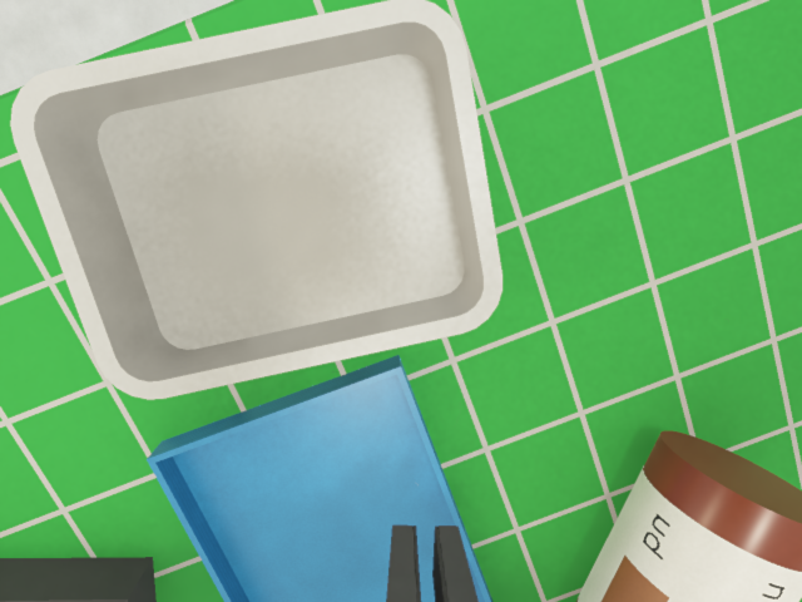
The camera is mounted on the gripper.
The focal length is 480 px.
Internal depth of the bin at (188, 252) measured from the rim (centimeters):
3.0 centimeters
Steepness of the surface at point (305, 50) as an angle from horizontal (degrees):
90°
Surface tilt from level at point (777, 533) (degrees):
18°
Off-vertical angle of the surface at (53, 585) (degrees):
0°
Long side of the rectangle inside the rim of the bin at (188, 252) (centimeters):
10.9 centimeters
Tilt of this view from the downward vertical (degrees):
13°
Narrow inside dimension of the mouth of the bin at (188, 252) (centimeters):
8.1 centimeters
